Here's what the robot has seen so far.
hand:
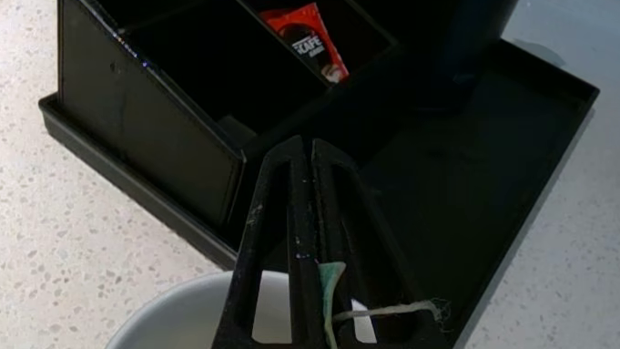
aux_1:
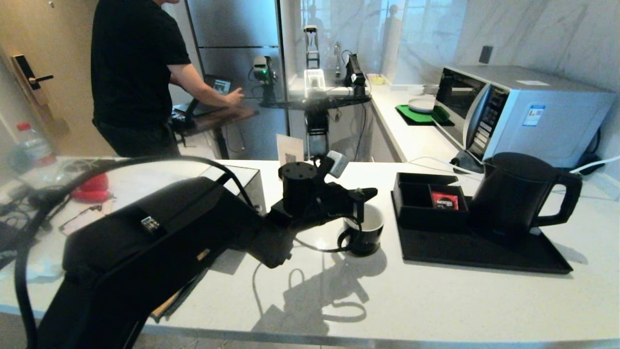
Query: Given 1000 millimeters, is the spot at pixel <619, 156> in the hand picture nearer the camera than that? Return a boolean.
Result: true
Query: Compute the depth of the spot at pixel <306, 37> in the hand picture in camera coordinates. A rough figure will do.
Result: 365 millimeters
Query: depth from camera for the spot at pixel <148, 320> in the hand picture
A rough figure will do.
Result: 149 millimeters
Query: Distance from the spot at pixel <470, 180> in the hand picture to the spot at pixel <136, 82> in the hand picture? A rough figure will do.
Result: 229 millimeters
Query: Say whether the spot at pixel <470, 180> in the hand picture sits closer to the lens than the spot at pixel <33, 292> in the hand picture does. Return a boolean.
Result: false
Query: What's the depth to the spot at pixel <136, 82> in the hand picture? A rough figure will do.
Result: 264 millimeters
